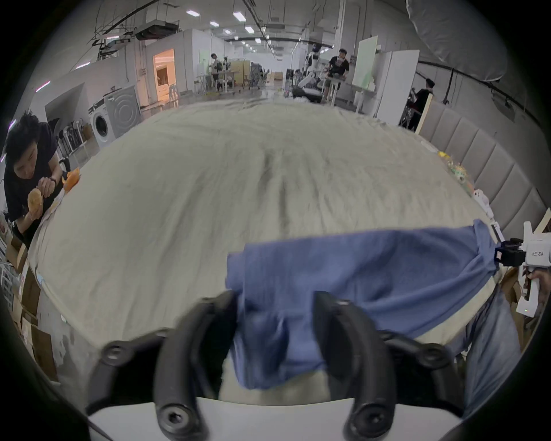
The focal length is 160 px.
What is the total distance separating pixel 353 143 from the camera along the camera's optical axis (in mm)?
408

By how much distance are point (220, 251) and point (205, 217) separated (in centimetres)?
5.6

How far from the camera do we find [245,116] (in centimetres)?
49.6

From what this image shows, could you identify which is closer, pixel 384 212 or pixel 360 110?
pixel 384 212

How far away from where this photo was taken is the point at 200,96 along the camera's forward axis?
3.89 metres

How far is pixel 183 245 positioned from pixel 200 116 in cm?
59.6

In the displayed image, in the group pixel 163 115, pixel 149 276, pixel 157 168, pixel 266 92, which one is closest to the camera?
pixel 149 276

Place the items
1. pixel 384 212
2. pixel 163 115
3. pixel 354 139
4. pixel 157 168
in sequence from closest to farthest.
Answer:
1. pixel 384 212
2. pixel 157 168
3. pixel 354 139
4. pixel 163 115

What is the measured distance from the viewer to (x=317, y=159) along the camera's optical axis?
31.3 centimetres

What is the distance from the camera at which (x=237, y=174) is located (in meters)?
0.26

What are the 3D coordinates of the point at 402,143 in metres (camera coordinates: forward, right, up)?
(0.536, 0.571, 0.349)

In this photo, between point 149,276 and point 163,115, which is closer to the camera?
point 149,276

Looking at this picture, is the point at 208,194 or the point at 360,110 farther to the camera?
the point at 360,110

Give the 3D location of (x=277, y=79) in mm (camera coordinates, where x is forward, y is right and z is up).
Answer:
(4740, 75, 5453)

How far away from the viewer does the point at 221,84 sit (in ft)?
13.76

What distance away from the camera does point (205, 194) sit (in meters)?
0.23

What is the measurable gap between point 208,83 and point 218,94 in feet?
4.79

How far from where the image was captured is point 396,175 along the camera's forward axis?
321 mm

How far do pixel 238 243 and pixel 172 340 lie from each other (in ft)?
0.44

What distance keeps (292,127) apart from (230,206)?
362 mm

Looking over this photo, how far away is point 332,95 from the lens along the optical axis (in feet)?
10.05

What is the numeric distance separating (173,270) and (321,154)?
0.34 metres

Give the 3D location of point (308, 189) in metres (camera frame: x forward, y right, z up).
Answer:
(0.247, 0.051, 0.048)
